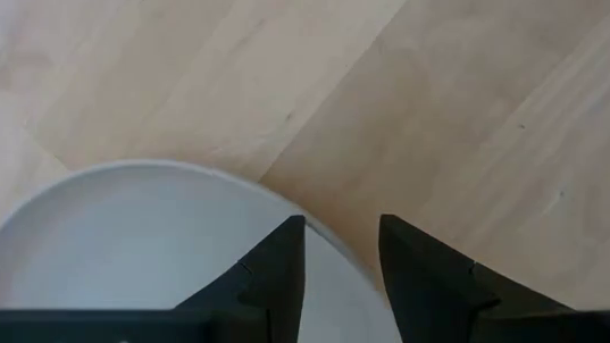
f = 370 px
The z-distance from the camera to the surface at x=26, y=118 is 140 mm.
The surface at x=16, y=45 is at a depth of 137 mm.
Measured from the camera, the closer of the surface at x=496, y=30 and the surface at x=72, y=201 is the surface at x=496, y=30.
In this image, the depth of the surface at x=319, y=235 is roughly 118 mm.
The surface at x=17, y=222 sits 135 mm from the camera.
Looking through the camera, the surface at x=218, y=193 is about 123 mm away.
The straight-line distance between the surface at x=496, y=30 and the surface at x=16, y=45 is 167 mm.
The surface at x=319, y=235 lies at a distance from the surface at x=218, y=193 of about 36 mm.
